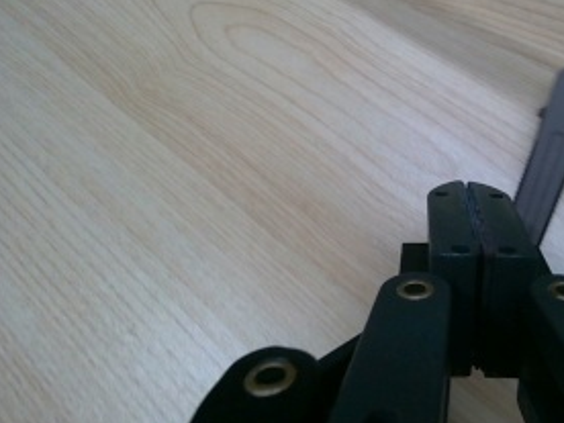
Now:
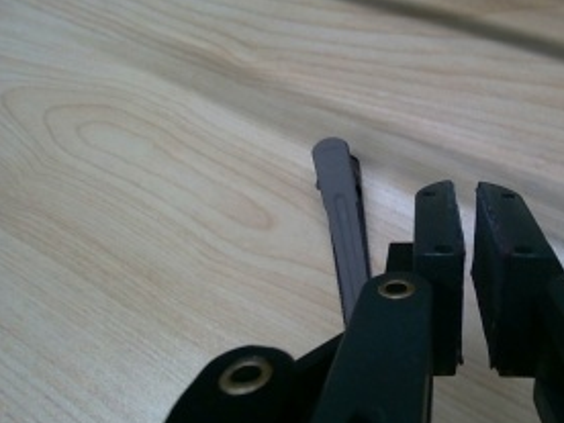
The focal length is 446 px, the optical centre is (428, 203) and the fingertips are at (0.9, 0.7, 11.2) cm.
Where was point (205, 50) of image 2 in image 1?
out of view
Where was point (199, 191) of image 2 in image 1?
[365, 120]
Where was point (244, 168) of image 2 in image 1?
[421, 104]
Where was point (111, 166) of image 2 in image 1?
[262, 76]
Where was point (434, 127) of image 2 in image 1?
out of view
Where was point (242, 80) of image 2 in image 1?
[418, 6]
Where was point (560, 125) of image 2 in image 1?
out of view
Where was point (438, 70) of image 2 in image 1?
out of view
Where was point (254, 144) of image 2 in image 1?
[434, 78]
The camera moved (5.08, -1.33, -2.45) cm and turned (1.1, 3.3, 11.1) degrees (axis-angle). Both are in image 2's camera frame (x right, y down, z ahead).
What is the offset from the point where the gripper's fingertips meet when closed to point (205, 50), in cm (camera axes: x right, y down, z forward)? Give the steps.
Match in image 1: out of view, so can't triangulate
Depth by eye ≈ 19.3 cm
Right of the camera = (x − centre x) × depth ÷ focal length = (205 − 428) × 19.3 ÷ 446 = -9.7 cm
Down from the camera = (y − centre y) × depth ÷ focal length = (50 − 203) × 19.3 ÷ 446 = -6.6 cm
From the fingertips = (right, down, depth) − fingertips = (-9.7, -6.6, 19.3) − (0.9, 0.7, 11.2) = (-10.6, -7.3, 8.1) cm
Between the fingers? no
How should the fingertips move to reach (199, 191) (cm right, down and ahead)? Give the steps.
Match in image 1: (365, 120)
Lens distortion: small
With the camera's turn undone = (365, 120) rotated by (-1.1, -3.3, -11.1) degrees = (325, 144)
Disparity in x = 325 − 199 = 126 px
Pixels from centre = 325 − 428 = -103 px
Depth = (focal length × move right − pixels from centre × move ahead) ÷ disparity = (446 × 5.08 − (-103) × (-2.45)) ÷ 126 = (2265.68 − 252.35) ÷ 126 = 2013.33 ÷ 126 = 16.0 cm
Right of the camera = (x − centre x) × depth ÷ focal length = (199 − 428) × 16.0 ÷ 446 = -8.2 cm
Down from the camera = (y − centre y) × depth ÷ focal length = (191 − 203) × 16.0 ÷ 446 = -0.4 cm
From the fingertips = (right, down, depth) − fingertips = (-8.2, -0.4, 16.0) − (0.9, 0.7, 11.2) = (-9.1, -1.1, 4.8) cm
Between the fingers? no
